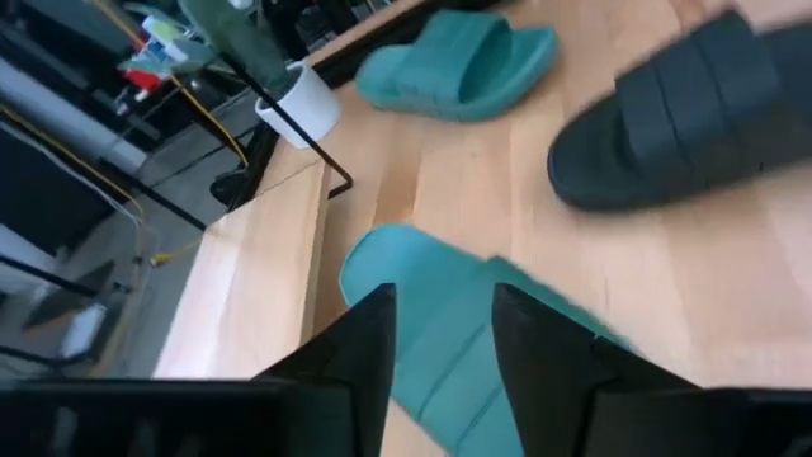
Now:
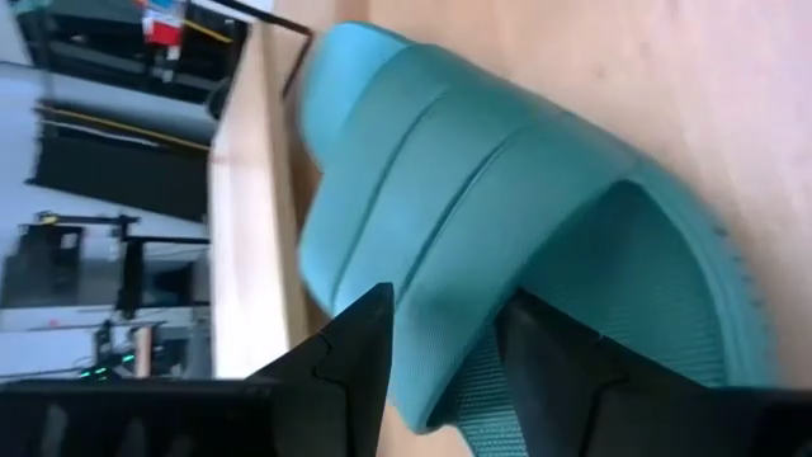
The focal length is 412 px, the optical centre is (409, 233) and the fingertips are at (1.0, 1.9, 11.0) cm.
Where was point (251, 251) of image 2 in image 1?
[253, 331]
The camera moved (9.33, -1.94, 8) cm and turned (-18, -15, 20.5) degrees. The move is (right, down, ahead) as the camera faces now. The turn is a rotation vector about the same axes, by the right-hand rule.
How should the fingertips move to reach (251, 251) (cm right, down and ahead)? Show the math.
Same point in image 1: (253, 331)
Lens distortion: small
With the camera's turn undone = (253, 331) rotated by (18, 15, -20.5) degrees = (387, 226)
Shift in x = 387 − 251 = 136 px
Pixels from centre = 387 − 409 = -22 px
Depth = (focal length × move right − pixels from centre × move ahead) / shift = (412 × 9.33 − (-22) × 8) / 136 = (3843.96 − (-176)) / 136 = 4019.96 / 136 = 29.6 cm
Right of the camera = (x − centre x) × depth / focal length = (251 − 409) × 29.6 / 412 = -11.4 cm
Down from the camera = (y − centre y) × depth / focal length = (251 − 233) × 29.6 / 412 = 1.3 cm
Offset = (right, down, depth) − fingertips = (-11.4, 1.3, 29.6) − (1.0, 1.9, 11.0) = (-12.4, -0.6, 18.6) cm
Is that point where the fingertips would close? no
